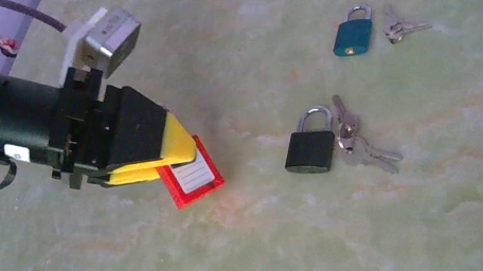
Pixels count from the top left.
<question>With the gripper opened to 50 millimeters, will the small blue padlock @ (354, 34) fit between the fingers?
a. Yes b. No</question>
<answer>a</answer>
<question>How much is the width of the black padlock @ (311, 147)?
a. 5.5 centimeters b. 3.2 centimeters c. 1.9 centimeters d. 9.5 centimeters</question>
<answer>b</answer>
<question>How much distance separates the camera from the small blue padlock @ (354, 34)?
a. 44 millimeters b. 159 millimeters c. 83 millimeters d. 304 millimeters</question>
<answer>d</answer>
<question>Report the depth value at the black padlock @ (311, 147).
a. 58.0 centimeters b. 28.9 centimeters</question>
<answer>b</answer>
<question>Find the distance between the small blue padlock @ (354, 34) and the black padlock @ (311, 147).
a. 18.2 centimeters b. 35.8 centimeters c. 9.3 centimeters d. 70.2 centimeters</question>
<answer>c</answer>
